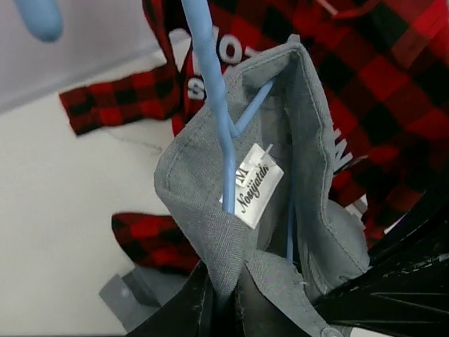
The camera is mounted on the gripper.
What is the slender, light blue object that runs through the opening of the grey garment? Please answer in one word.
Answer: Hanger
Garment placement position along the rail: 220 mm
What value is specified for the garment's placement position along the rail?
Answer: The specified placement position is 220 mm.
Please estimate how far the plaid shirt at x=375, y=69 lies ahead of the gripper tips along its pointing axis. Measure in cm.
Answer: 28.7 cm
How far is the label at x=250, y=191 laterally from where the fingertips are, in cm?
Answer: right by 1.3 cm
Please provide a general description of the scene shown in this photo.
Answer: A grey garment with a white label inside it is in the centre of the view, with a light blue hanger passing through it. Red and black checked fabric bearing white lettering lies behind it on a pale surface. Black gripper parts are visible at the lower edge and right side.
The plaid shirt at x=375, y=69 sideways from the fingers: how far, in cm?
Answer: right by 15.3 cm
